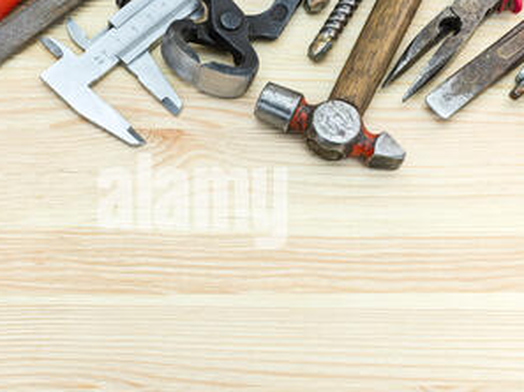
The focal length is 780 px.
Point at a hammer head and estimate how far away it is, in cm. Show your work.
Location: (329, 128)
Endpoints: (260, 98), (403, 161)
Size in pixels = sqrt((403 - 260)^2 + (161 - 98)^2) = 156 px
Real size ≈ 8.5 cm
Depth = focal length * real size / size in pixels = 780 * 8.5 / 156 = 42.5 cm
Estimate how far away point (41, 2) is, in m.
0.465
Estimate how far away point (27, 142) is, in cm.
44.4
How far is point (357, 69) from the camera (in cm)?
43.8
